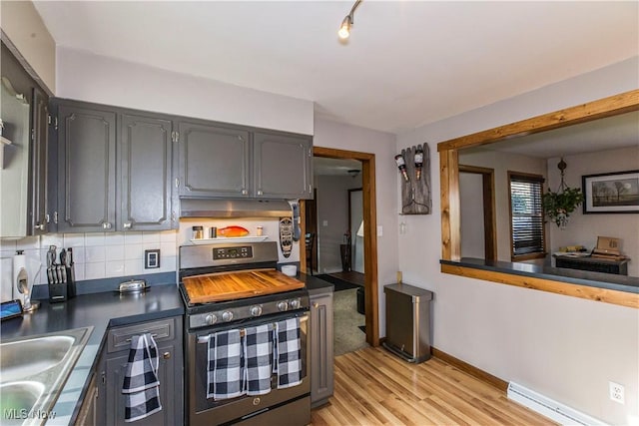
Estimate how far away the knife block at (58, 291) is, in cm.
179.0
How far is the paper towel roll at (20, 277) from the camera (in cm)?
160.3
